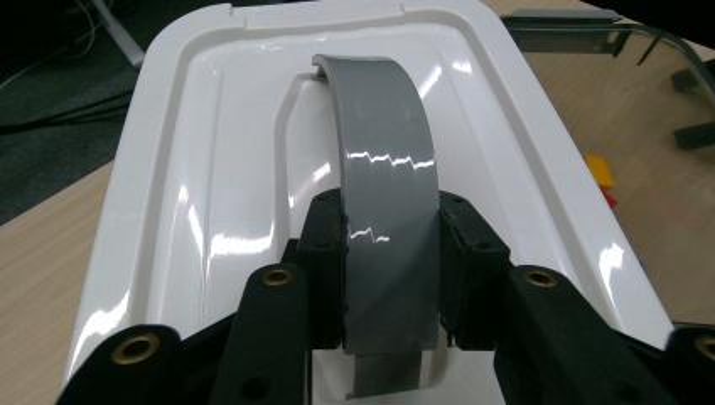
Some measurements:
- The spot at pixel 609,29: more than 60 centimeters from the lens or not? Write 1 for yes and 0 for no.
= 0
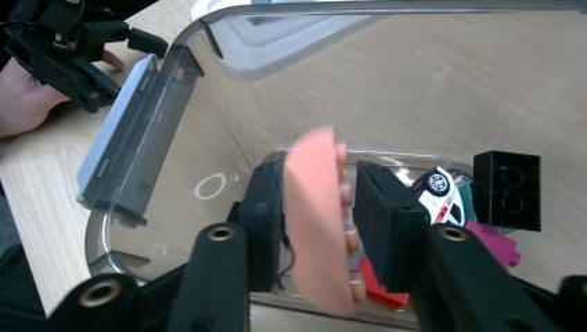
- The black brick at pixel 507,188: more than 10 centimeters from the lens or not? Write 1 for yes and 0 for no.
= 1
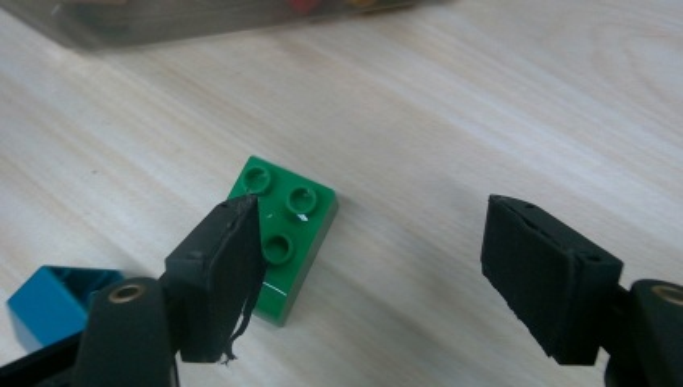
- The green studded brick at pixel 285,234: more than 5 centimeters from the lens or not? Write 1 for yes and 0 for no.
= 1
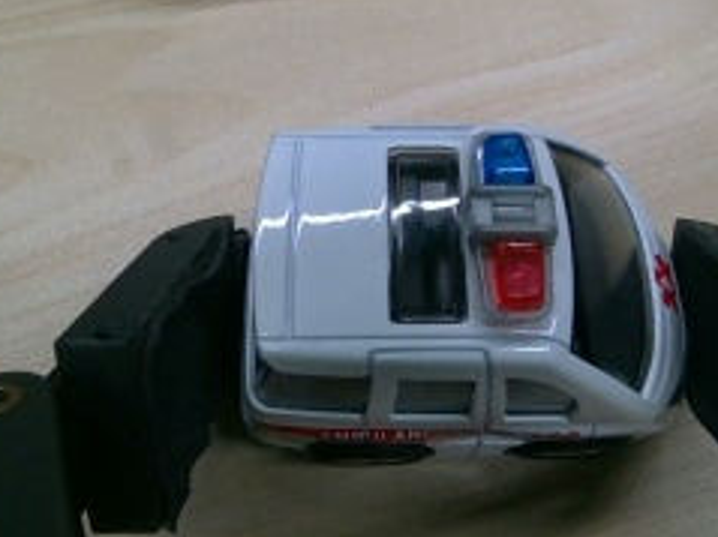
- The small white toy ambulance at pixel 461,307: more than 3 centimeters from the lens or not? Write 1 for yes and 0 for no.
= 1
